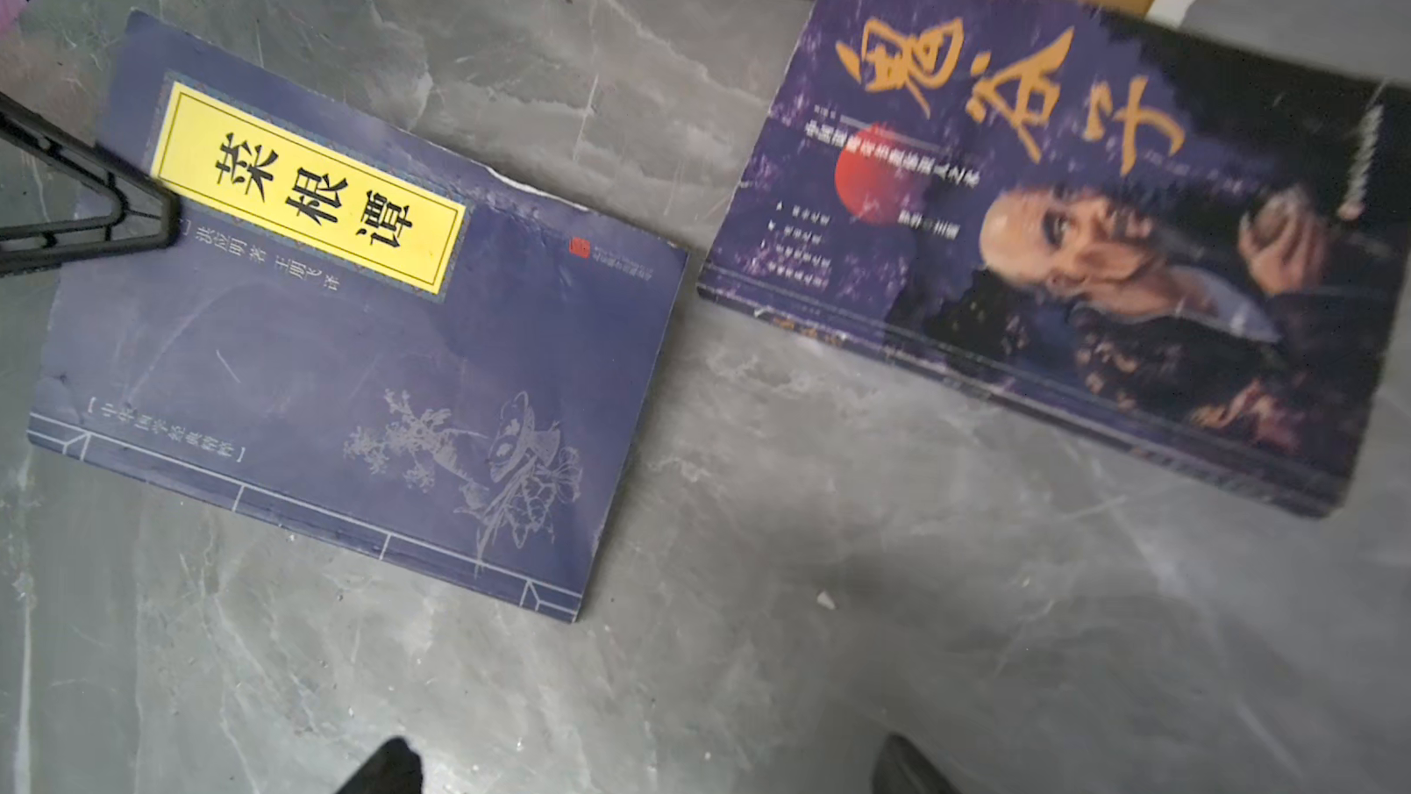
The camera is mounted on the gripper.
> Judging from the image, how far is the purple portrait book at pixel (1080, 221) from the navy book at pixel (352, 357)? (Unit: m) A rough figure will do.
About 0.26 metres
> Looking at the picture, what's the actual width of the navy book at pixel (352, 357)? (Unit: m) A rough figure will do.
About 0.17 metres
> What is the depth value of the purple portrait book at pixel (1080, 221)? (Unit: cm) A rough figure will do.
About 21 centimetres
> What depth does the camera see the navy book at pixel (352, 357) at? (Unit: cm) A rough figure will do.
About 20 centimetres
